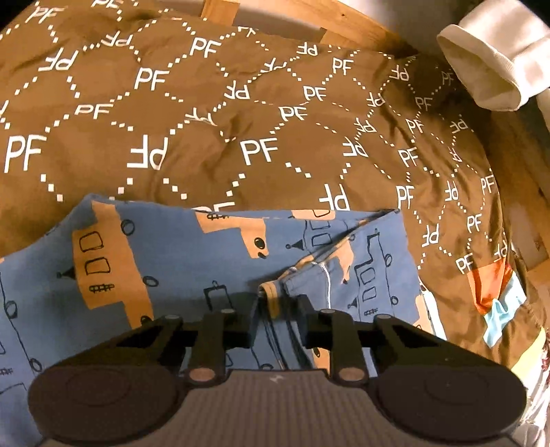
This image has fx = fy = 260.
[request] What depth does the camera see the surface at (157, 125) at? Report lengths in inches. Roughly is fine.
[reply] 7 inches
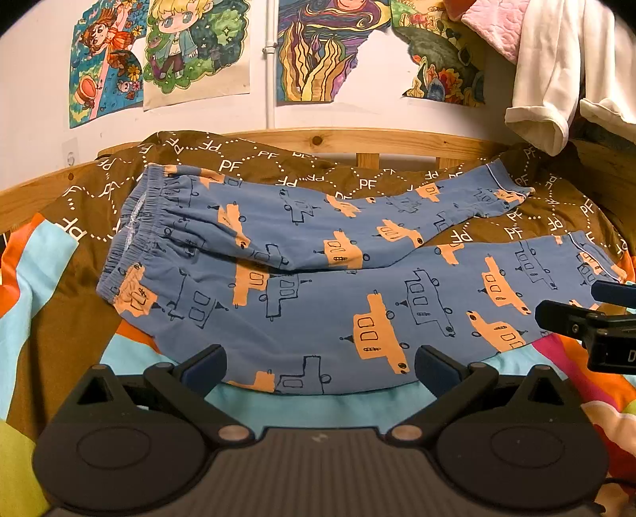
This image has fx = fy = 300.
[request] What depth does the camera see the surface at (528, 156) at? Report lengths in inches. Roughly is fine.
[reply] 19 inches
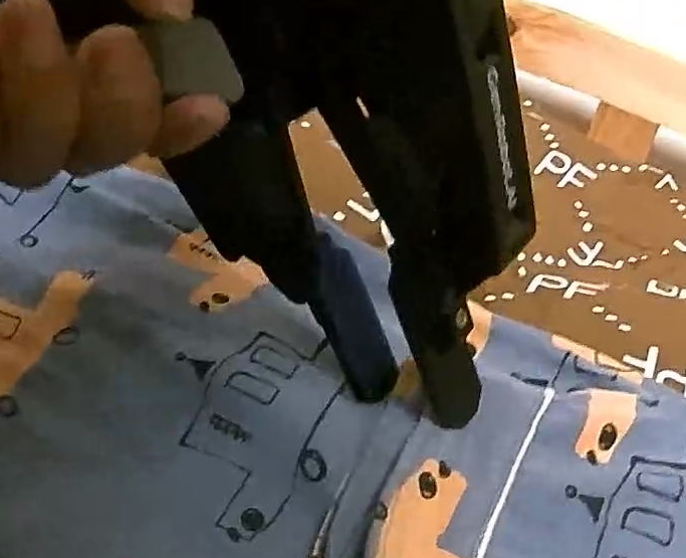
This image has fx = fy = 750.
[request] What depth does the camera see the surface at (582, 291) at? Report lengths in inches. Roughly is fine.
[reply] 13 inches
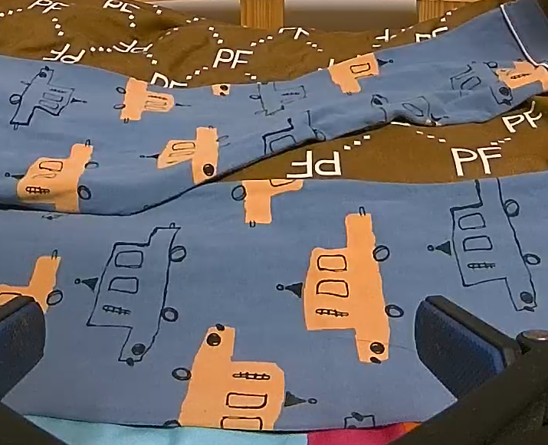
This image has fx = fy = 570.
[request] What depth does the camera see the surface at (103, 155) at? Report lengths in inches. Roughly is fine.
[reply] 15 inches
